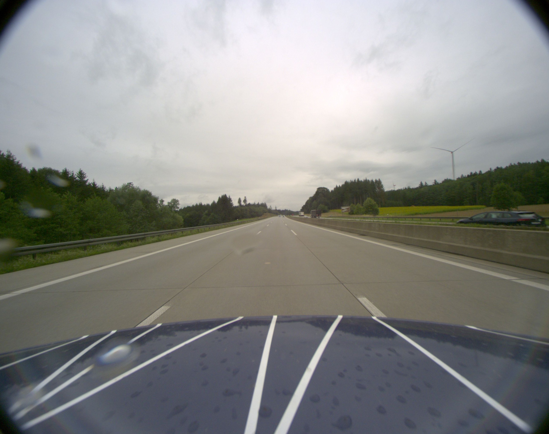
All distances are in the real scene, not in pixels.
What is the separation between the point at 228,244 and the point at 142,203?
36682 mm

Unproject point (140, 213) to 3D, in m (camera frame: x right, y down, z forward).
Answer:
(-28.13, -1.22, 40.23)

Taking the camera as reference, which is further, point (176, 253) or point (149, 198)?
point (149, 198)

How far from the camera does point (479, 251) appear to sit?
6177 millimetres

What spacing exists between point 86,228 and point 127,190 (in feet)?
66.2

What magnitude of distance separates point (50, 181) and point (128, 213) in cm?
3676

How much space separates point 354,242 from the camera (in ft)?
36.8

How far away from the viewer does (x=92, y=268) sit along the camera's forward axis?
7.13 meters

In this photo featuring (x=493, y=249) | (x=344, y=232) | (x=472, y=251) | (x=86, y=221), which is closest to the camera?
(x=493, y=249)

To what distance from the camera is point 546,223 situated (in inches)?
412

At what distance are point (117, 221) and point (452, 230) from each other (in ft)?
128

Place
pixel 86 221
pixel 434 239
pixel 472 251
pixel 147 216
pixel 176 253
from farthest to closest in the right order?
pixel 147 216 > pixel 86 221 > pixel 176 253 > pixel 434 239 > pixel 472 251

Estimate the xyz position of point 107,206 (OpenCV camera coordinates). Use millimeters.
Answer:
(-25846, -1944, 29629)

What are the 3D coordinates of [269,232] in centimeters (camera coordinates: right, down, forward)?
(-68, 141, 2086)

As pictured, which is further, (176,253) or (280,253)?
(176,253)

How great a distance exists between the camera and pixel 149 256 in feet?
30.1

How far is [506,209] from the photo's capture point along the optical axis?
47.3 meters

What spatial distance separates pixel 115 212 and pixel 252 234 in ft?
83.5

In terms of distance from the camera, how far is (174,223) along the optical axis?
48731 mm

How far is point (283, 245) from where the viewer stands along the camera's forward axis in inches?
436

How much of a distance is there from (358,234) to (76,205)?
1474 inches

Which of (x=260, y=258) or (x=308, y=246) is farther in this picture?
(x=308, y=246)

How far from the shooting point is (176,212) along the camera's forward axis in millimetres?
53699
